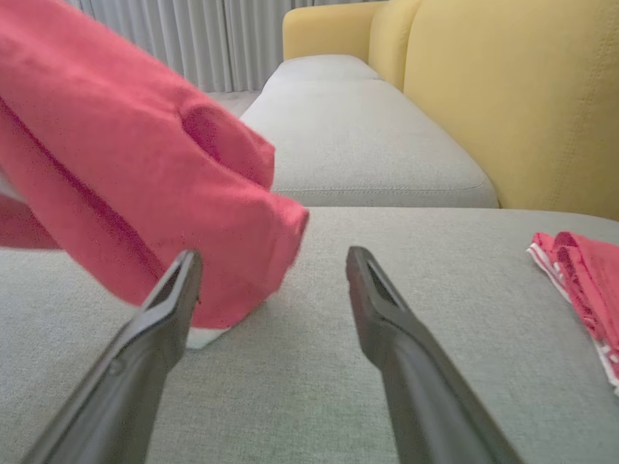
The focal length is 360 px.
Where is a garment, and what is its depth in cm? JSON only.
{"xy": [92, 143], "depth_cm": 19.2}
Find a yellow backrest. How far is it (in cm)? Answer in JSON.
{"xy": [566, 85], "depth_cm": 47.3}
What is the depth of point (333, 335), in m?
0.26
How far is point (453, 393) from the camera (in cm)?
6.2
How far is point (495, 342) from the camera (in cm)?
24.7
